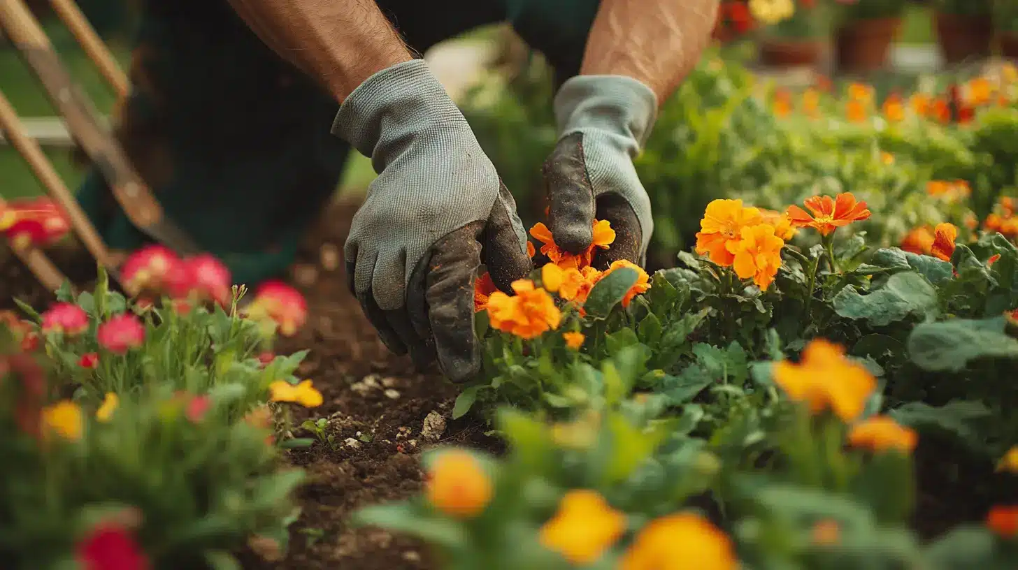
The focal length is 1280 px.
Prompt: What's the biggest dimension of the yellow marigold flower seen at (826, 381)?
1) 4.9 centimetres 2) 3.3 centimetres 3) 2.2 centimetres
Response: 1) 4.9 centimetres

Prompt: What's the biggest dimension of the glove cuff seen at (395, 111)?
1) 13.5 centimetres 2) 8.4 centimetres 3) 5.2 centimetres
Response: 2) 8.4 centimetres

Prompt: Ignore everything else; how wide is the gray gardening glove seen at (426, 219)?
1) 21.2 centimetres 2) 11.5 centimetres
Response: 2) 11.5 centimetres

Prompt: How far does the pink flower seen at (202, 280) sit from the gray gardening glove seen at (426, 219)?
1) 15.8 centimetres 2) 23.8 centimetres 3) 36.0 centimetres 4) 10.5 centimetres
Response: 1) 15.8 centimetres

